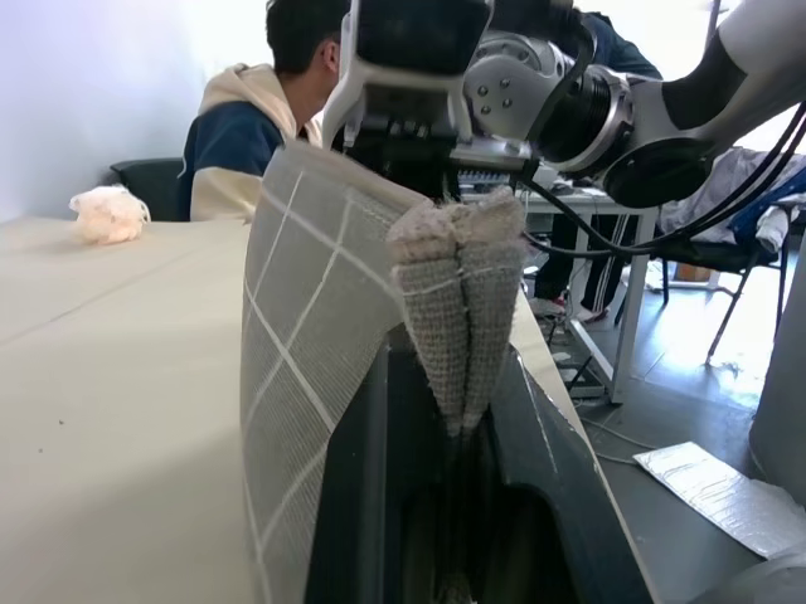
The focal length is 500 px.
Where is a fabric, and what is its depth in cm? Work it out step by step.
Position in the image: (244, 120)
Edges: (180, 204), (283, 93)
Span in the image = sqrt((283 - 180)**2 + (204 - 93)**2) = 151 px
Physical span ~ 27.8 cm
Distance = focal length * physical span / span in the image = 500 * 27.8 / 151 = 92.1 cm
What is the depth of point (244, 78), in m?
0.894
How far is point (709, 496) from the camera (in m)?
1.170
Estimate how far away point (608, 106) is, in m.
0.308
